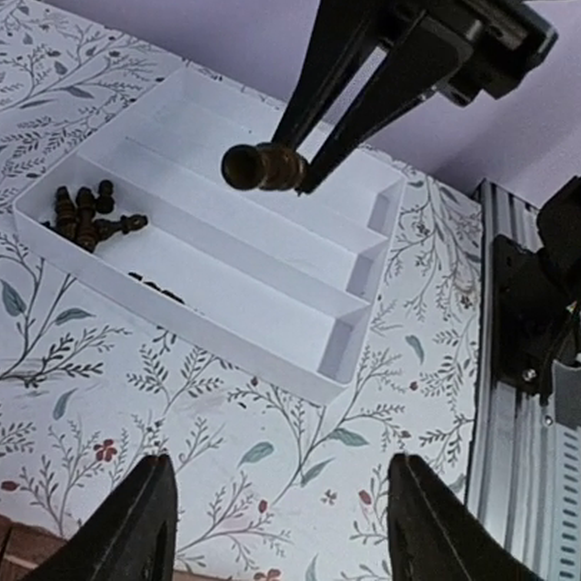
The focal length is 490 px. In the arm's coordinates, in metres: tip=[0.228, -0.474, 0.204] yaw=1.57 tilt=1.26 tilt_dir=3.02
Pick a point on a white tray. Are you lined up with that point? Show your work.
White tray: pixel (276, 274)
Spot straight below the gripper: (169, 561)
Gap right in the picture ≈ 0.055 m
Gap up in the picture ≈ 0.209 m
Picture right, in the arm's axes = (cos(yaw), sin(yaw)) = (cos(1.57), sin(1.57)) = (0.001, 1.000)
Picture up, in the arm's axes = (-sin(yaw), cos(yaw)) = (-1.000, 0.001)
Move = gap right × picture right + gap up × picture up = 0.055 × (0.001, 1.000) + 0.209 × (-1.000, 0.001) = (-0.209, 0.055) m
New position = tip + move = (0.228, -0.474) + (-0.209, 0.055) = (0.019, -0.419) m
Length of the move = √((-0.209)² + 0.055²) = 0.216 m
Lined up (within 0.02 m)? 0.216 ≥ 0.02, so no
